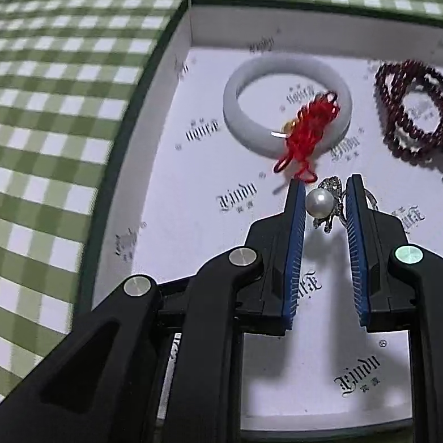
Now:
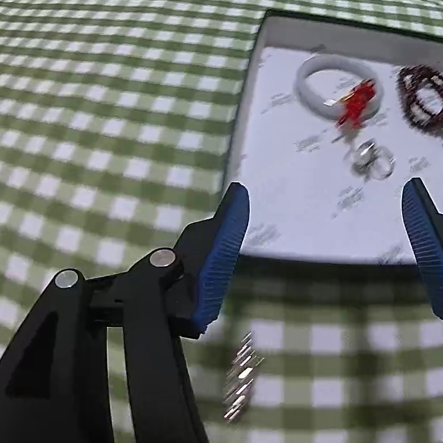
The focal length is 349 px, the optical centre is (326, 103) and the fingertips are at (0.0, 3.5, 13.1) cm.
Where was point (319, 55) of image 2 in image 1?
[263, 55]
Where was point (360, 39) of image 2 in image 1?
[321, 28]
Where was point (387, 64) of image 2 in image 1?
[361, 60]
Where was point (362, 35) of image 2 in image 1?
[324, 22]
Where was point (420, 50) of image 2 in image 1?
[407, 37]
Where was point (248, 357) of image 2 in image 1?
out of view
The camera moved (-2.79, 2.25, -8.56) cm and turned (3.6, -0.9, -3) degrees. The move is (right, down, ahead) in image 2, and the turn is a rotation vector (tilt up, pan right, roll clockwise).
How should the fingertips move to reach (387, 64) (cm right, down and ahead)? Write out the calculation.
Same point in image 1: (361, 60)
Lens distortion: small
Without the rotation = (361, 60) rotated by (-3.6, 0.9, 3) degrees = (368, 84)
Shift in y = 84 − 64 = 20 px
Pixels from centre = 84 − 103 = -19 px
Depth = (focal length × move down − pixels from centre × move ahead) ÷ shift = (349 × 2.25 − (-19) × (-8.56)) ÷ 20 = (785.25 − 162.64) ÷ 20 = 622.61 ÷ 20 = 31.1 cm
Right of the camera = (x − centre x) × depth ÷ focal length = (387 − 326) × 31.1 ÷ 349 = 5.4 cm
Down from the camera = (y − centre y) × depth ÷ focal length = (64 − 103) × 31.1 ÷ 349 = -3.5 cm
Offset = (right, down, depth) − fingertips = (5.4, -3.5, 31.1) − (0.0, 3.5, 13.1) = (5.4, -7.0, 18.0) cm
Between the fingers? no
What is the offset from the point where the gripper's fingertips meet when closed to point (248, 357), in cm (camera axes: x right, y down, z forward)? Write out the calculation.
Same point in image 1: out of view, so can't triangulate
Depth ≈ 12.4 cm
Right of the camera ≈ -3.6 cm
Down from the camera ≈ 11.6 cm
Offset = (right, down, depth) − fingertips = (-3.6, 11.6, 12.4) − (0.0, 3.5, 13.1) = (-3.6, 8.1, -0.7) cm
Between the fingers? no
